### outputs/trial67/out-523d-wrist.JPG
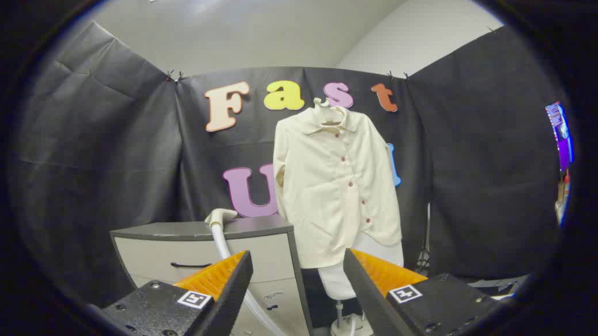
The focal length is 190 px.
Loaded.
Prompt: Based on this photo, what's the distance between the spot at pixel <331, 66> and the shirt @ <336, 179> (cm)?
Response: Close to 243.6 cm.

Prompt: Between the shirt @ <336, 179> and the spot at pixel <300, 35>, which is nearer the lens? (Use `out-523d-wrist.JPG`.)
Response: The shirt @ <336, 179> is closer to the camera.

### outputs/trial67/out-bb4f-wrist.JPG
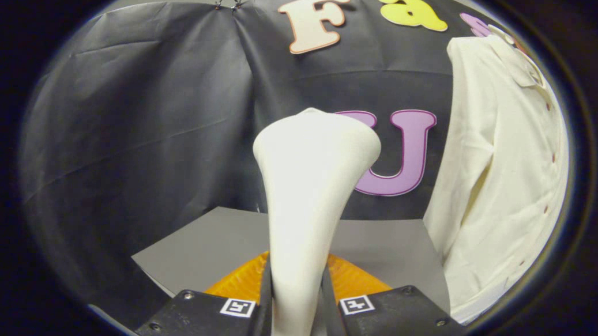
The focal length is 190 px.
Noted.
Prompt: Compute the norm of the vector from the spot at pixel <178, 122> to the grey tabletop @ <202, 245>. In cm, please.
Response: ~42.5 cm

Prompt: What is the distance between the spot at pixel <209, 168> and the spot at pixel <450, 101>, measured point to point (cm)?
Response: Best guess: 77.2 cm.

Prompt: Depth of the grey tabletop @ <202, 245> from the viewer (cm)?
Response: Roughly 31.7 cm from the viewpoint.

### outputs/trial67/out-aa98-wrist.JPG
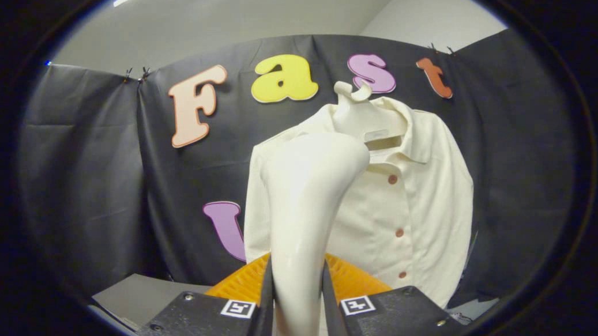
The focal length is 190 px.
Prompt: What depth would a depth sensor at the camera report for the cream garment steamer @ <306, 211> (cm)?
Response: Roughly 11.6 cm from the viewpoint.

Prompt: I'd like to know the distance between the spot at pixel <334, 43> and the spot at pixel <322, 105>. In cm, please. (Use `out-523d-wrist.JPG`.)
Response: Looks like 207.3 cm.

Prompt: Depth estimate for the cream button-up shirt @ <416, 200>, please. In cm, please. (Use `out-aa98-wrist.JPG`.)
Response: I'd say 25.9 cm.

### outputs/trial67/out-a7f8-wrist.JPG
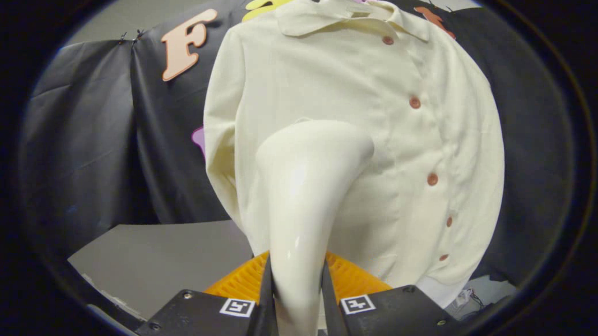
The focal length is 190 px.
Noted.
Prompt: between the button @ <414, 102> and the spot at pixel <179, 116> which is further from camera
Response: The spot at pixel <179, 116>, it's more distant.

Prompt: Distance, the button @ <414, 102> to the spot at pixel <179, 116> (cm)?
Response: Looks like 64.1 cm.

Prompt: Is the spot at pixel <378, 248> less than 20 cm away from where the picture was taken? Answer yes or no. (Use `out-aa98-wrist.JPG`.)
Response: no

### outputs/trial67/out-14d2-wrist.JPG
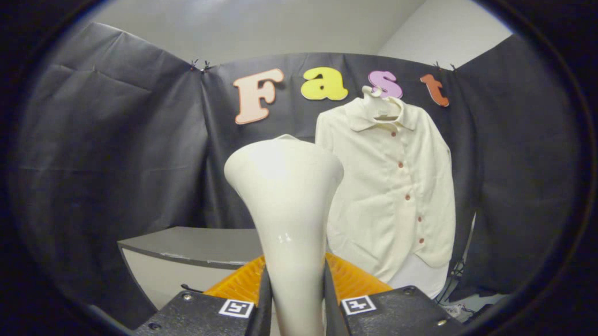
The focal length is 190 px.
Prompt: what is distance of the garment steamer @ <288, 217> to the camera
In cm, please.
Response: It's about 11.2 cm away.

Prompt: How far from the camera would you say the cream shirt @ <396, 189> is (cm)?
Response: I'd estimate 43.4 cm.

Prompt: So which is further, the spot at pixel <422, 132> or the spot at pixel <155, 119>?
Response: The more distant is the spot at pixel <155, 119>.

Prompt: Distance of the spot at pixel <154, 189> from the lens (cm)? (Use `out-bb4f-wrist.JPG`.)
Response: It's about 47.1 cm away.

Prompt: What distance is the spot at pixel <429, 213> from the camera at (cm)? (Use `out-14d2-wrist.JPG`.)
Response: 41.4 cm from the camera.

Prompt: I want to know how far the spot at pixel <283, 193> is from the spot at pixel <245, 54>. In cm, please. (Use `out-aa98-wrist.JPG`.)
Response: Around 78.3 cm.

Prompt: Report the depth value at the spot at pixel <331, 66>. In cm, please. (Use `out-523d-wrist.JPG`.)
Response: Depth: 232.9 cm.

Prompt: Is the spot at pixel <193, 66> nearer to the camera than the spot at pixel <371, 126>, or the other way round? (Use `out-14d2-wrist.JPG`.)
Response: Going with the spot at pixel <371, 126>.

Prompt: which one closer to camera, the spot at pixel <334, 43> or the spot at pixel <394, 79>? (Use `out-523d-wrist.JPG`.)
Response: The closer one is the spot at pixel <394, 79>.

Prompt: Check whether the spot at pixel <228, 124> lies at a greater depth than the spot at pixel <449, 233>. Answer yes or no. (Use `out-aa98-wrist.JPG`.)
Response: yes

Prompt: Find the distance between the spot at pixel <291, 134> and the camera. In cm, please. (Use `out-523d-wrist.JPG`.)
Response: Depth: 67.2 cm.

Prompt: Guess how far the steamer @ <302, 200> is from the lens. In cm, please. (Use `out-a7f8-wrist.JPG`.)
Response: 11.8 cm, roughly.

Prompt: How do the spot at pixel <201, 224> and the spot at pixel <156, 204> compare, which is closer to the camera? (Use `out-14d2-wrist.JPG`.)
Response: The closer one is the spot at pixel <156, 204>.

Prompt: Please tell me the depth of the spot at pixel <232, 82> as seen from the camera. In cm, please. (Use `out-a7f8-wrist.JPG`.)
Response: About 18.4 cm from the camera.

